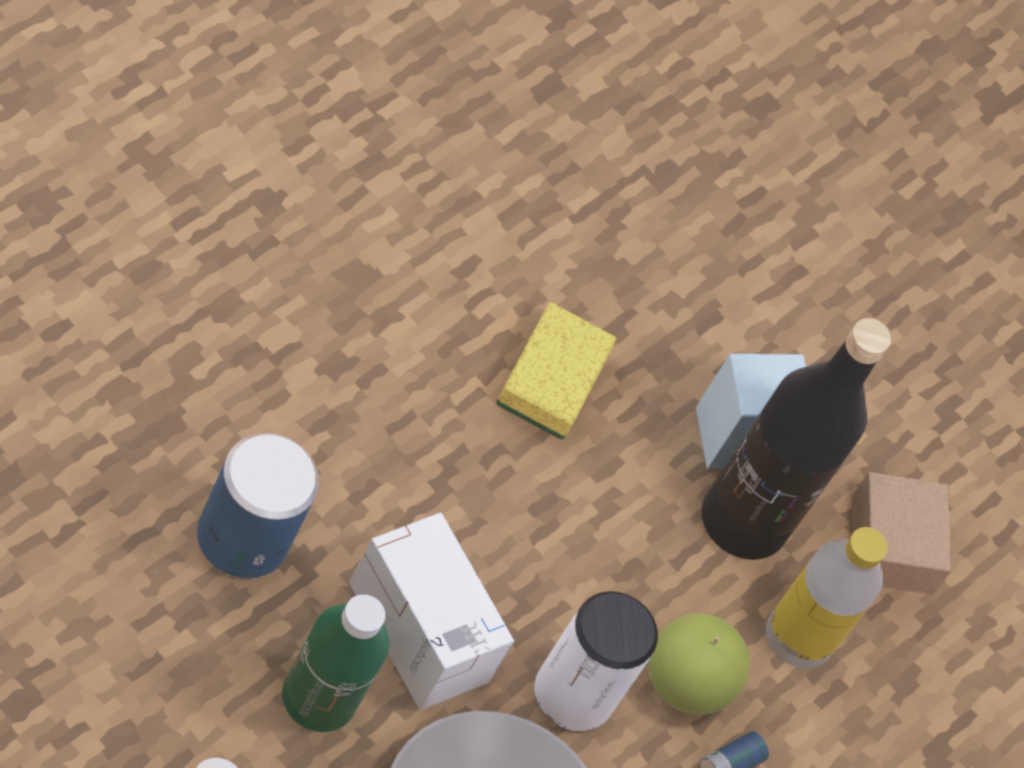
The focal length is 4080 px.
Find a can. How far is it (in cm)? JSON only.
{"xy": [596, 661], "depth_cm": 309.2}
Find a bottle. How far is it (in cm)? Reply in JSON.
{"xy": [793, 449], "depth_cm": 316.8}
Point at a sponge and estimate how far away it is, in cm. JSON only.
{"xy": [556, 371], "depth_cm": 331.7}
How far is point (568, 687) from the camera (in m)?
3.14
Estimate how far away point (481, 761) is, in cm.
315.0
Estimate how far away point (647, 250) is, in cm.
343.8
